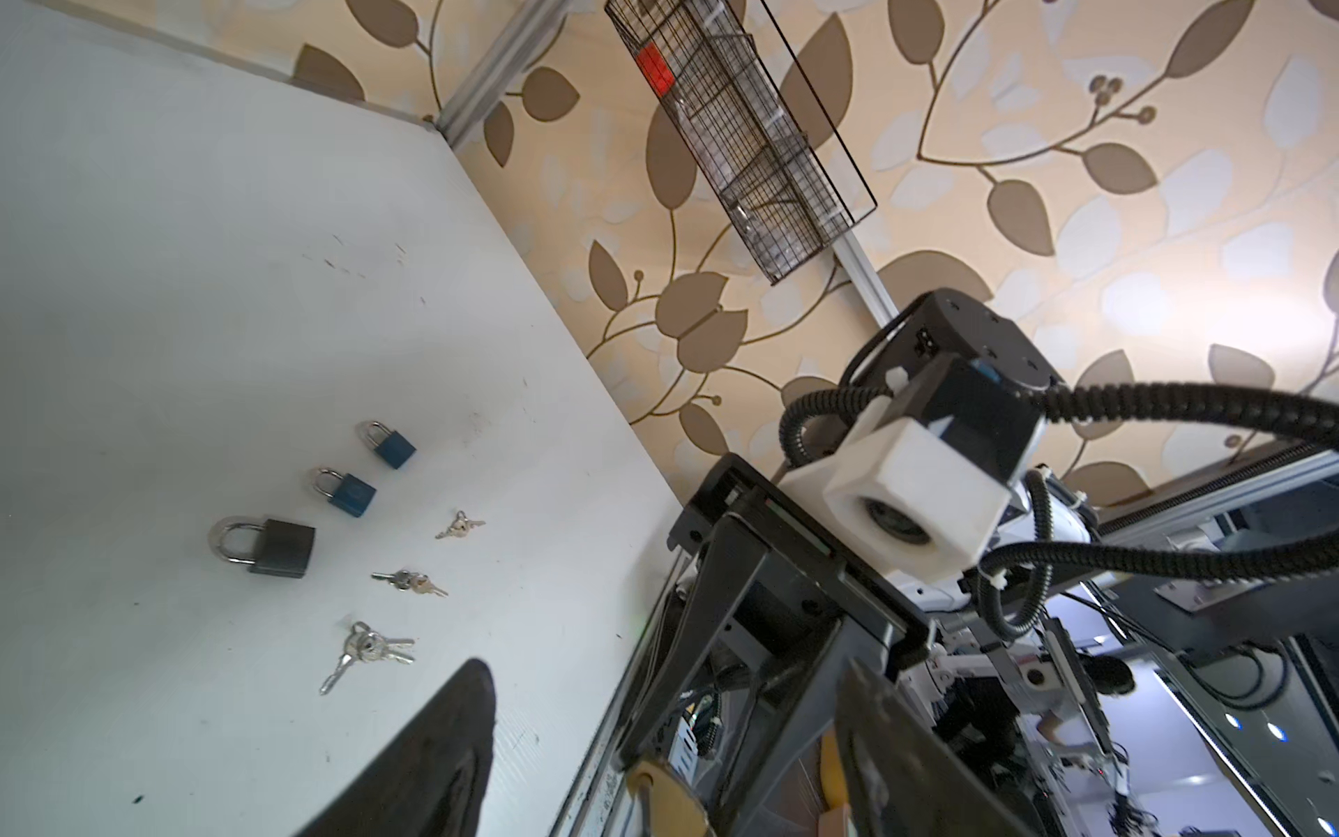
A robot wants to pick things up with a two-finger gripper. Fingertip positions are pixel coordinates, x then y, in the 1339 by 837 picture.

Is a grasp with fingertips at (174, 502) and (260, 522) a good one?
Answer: No

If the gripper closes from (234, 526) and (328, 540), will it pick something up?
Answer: Yes

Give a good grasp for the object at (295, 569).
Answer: [[232, 546], [324, 556]]

